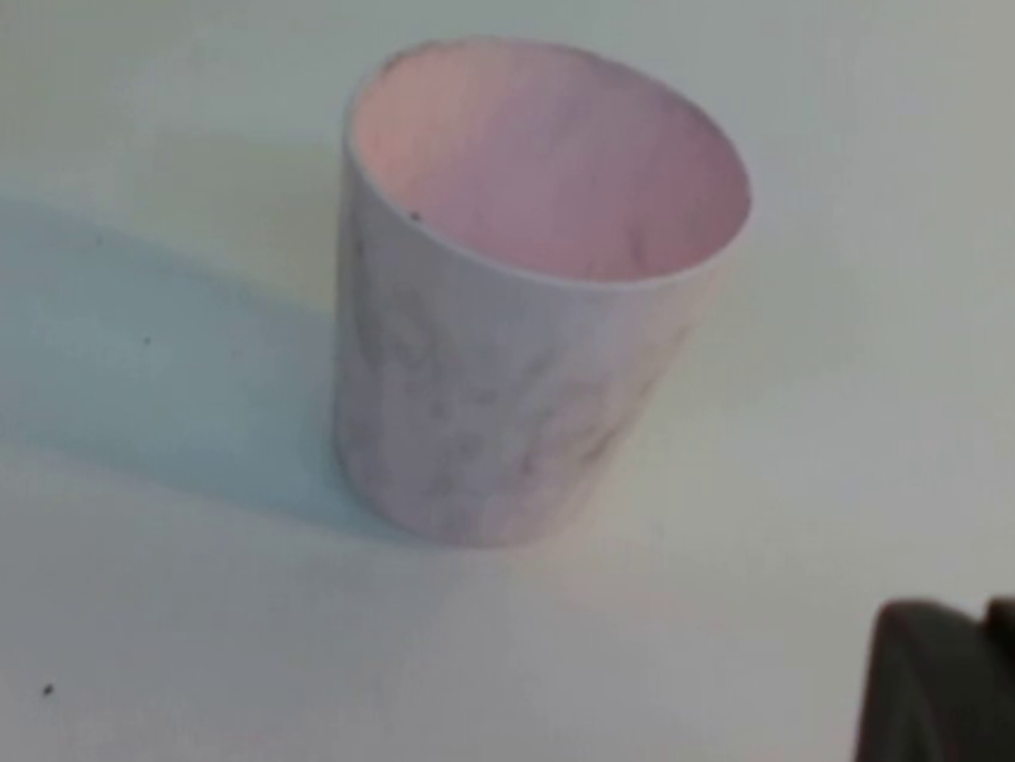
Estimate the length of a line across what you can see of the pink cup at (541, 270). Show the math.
Physical size ≈ 9.6 cm
Edges: (525, 541), (555, 47)
Size in pixels = sqrt((555 - 525)^2 + (541 - 47)^2) = 495 px
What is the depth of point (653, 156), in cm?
26.8
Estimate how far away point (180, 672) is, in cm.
25.6
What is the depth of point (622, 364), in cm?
24.0
